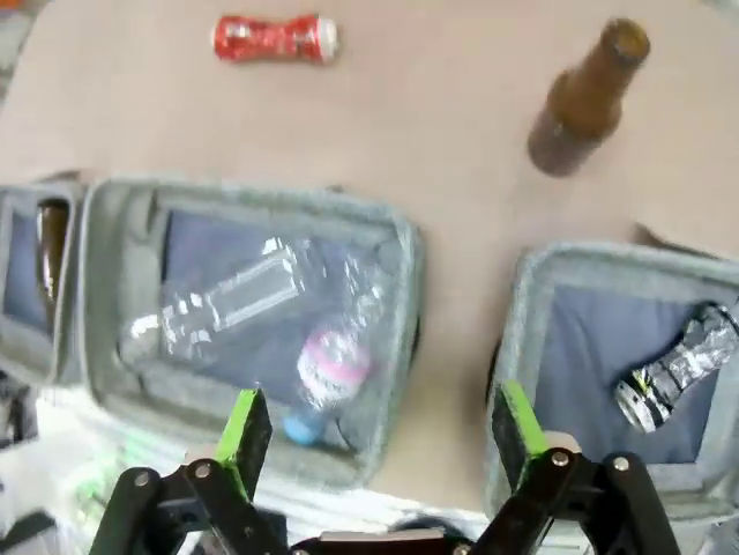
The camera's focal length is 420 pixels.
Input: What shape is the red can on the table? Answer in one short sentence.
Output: It is roughly a cylinder that has been squeezed in at the middle.
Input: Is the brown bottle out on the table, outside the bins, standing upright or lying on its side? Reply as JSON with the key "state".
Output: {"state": "upright"}
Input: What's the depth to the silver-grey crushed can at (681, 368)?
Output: Seen from the camera, the silver-grey crushed can at (681, 368) lies at a depth of 27.7 cm.
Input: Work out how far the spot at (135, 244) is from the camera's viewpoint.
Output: The spot at (135, 244) is at a depth of 38.5 cm.
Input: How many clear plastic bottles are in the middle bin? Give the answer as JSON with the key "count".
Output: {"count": 2}
